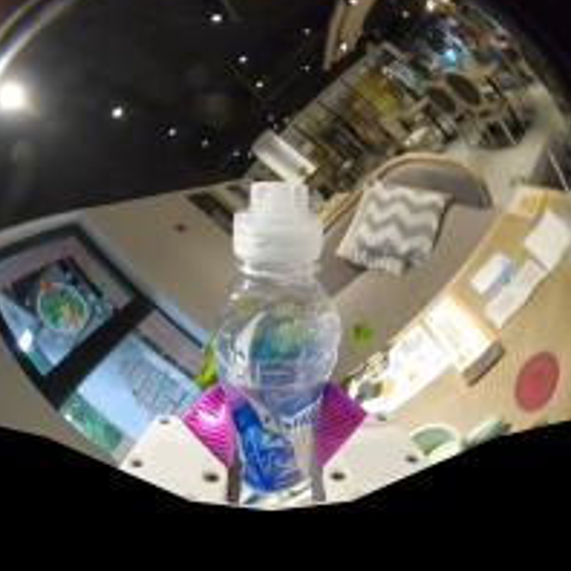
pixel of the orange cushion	Not in this picture.
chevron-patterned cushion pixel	(390, 226)
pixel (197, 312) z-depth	1.96 m.
